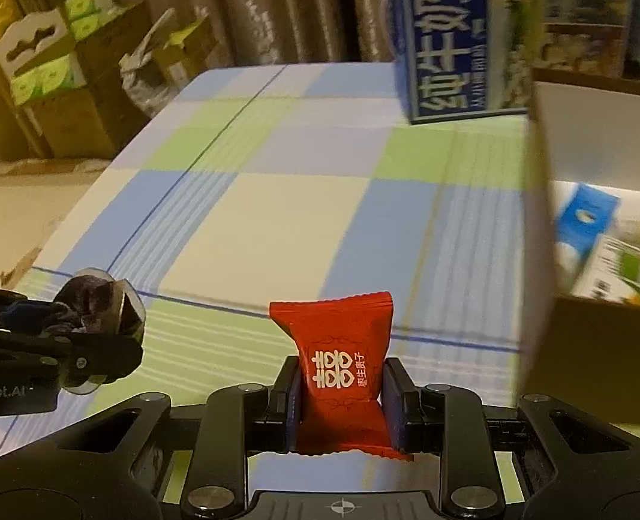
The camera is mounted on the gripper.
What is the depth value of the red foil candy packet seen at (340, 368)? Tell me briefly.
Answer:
I'd estimate 133mm.
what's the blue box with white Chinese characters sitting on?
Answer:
the checkered tablecloth
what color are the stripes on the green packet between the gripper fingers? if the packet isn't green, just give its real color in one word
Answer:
Red
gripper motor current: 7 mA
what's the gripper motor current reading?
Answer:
7 mA
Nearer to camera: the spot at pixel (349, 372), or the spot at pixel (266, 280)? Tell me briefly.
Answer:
The spot at pixel (349, 372) sits closer.
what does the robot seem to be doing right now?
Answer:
It's gripping a small wrapped packet over a table.
